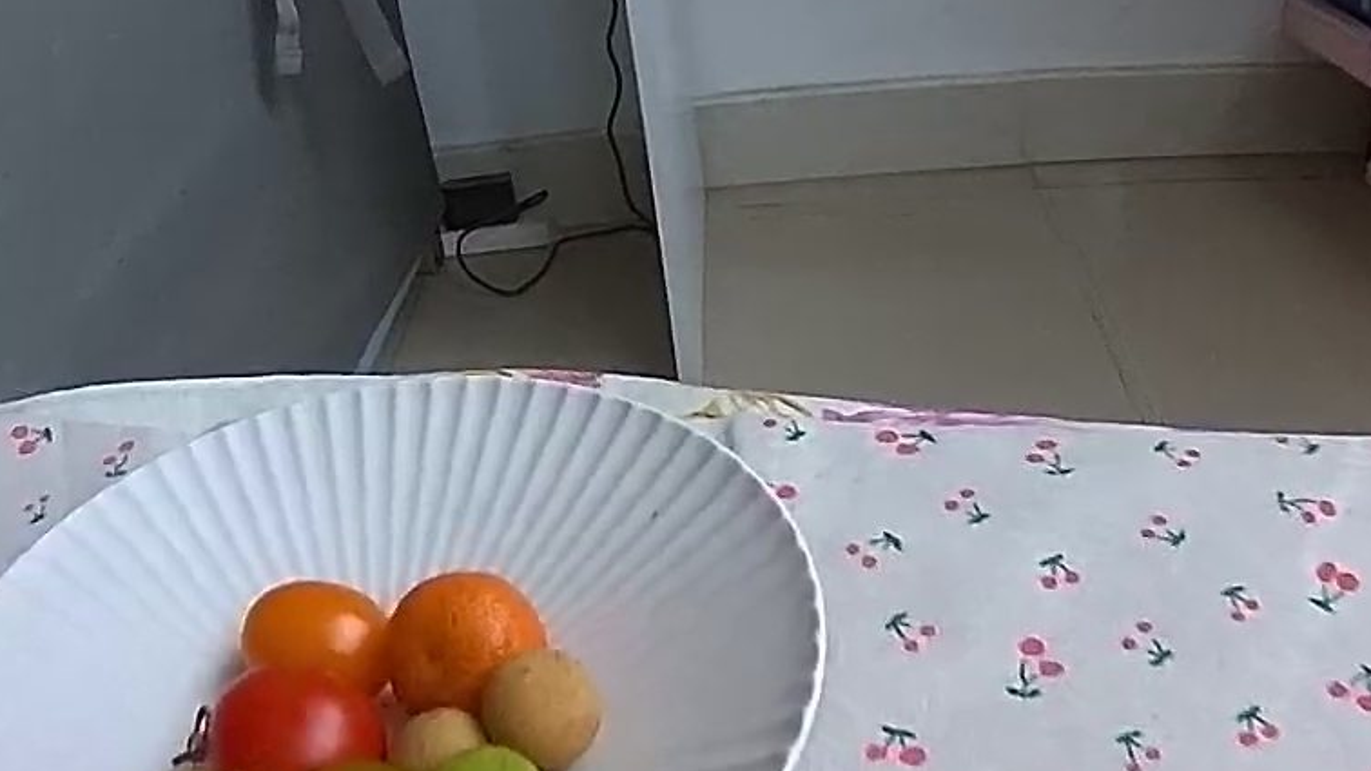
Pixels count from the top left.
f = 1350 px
To push the tan fruit at (x=539, y=706) closer to the red tomato at (x=278, y=722), which way in the camera image should the gripper shove it, left or right?
=> Left.
Of the tan fruit at (x=539, y=706) or the red tomato at (x=278, y=722), which would a left-moving sweep hit last?
=> The red tomato.
